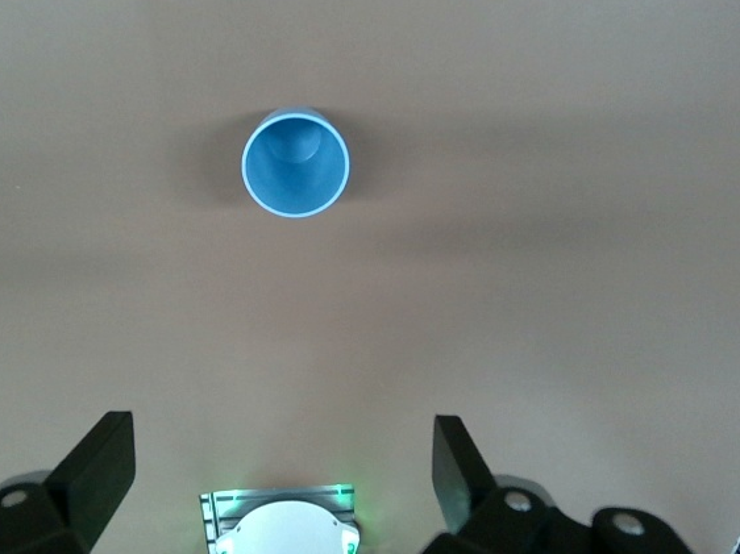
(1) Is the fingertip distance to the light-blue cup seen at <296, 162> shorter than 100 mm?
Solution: No
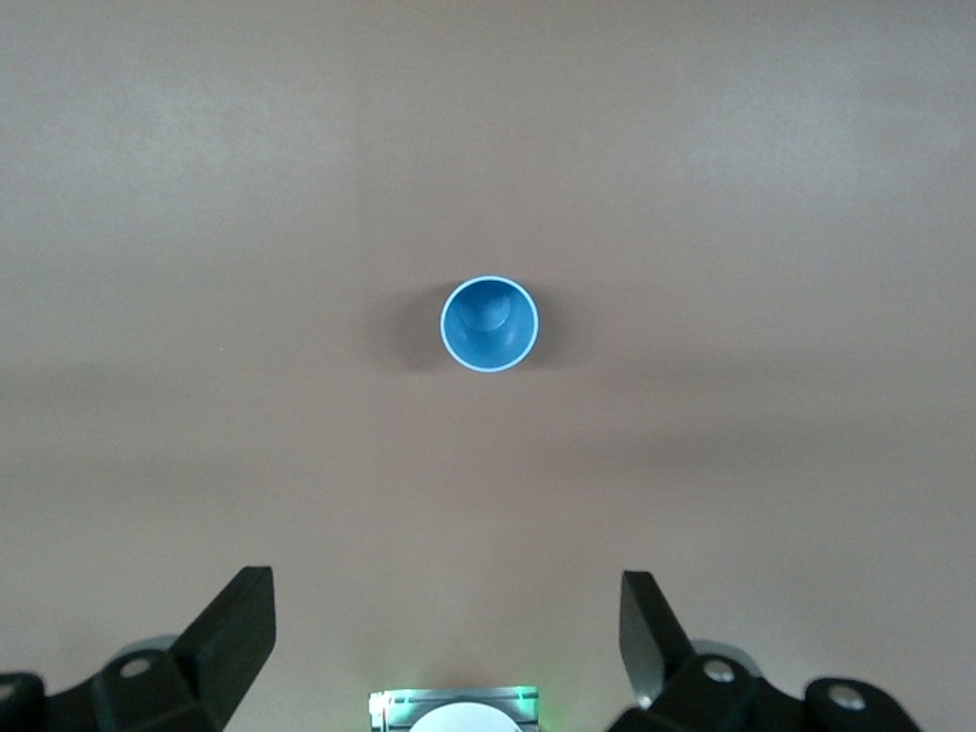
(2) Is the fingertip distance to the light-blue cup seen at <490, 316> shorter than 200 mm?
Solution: No
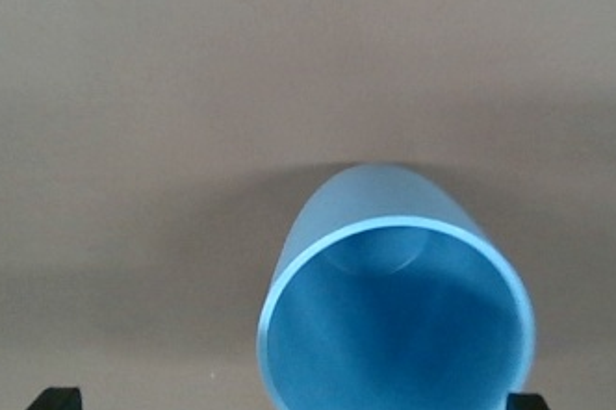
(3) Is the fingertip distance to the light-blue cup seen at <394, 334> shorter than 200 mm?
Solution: Yes
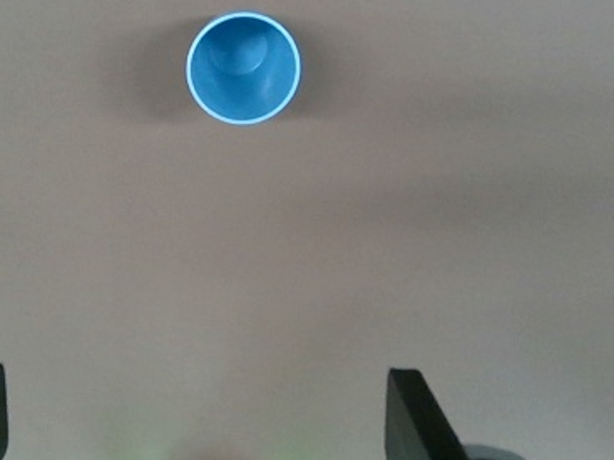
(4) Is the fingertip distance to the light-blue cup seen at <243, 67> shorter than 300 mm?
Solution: No
